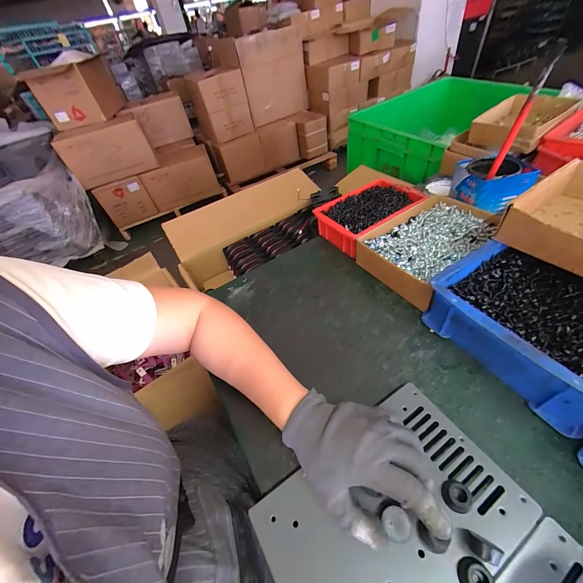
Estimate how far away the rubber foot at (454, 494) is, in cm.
24.6
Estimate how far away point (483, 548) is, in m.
0.21
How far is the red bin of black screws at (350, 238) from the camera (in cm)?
55.7
